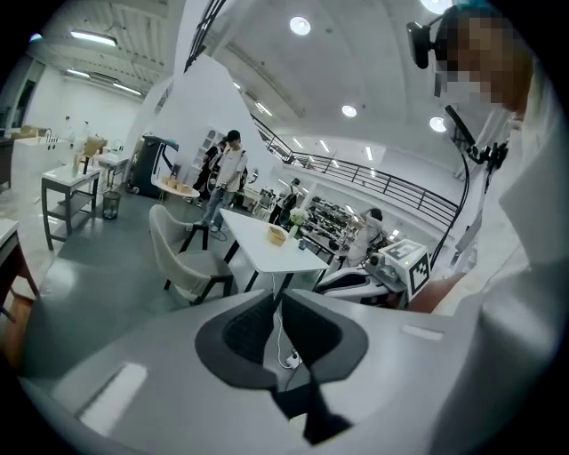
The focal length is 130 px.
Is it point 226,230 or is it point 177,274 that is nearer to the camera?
point 177,274

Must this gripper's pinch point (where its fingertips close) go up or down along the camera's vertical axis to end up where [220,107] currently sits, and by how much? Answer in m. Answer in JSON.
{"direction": "up", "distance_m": 3.204}

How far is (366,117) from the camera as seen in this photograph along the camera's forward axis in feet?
12.995

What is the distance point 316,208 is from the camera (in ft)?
17.724

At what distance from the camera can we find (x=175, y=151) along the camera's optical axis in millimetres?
1922

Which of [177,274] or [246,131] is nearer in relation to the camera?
[177,274]

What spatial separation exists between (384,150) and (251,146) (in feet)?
16.713

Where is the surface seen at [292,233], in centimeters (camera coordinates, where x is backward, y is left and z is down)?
(-120.1, -10.4, 7.9)

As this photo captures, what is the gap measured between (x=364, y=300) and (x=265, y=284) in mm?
1576

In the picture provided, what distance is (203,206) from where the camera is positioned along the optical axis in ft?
9.406

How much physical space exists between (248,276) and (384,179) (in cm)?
521.6

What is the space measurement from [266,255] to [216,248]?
139.7 centimetres

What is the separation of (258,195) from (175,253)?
150.14 inches

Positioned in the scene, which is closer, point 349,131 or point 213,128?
point 213,128

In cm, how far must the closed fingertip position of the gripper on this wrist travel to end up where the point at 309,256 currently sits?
94.3

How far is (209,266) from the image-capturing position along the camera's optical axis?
0.804 m

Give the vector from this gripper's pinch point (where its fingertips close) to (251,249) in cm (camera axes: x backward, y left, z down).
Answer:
(-52.2, 15.4, 6.7)

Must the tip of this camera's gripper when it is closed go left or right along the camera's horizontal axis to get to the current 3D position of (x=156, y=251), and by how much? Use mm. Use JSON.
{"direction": "left", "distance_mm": 504}

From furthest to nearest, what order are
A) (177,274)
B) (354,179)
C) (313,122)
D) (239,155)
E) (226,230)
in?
1. (313,122)
2. (354,179)
3. (226,230)
4. (239,155)
5. (177,274)

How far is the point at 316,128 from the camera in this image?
5586mm

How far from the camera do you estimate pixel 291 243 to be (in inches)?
43.34

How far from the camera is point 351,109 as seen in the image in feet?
10.726

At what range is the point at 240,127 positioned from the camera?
337.5cm

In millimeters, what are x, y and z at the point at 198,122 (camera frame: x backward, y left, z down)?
(-2604, 2105, -2613)

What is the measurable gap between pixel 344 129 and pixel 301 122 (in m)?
2.306

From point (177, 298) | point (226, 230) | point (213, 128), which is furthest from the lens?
point (213, 128)

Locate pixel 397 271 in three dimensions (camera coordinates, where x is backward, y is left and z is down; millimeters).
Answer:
(-166, -183, 74)
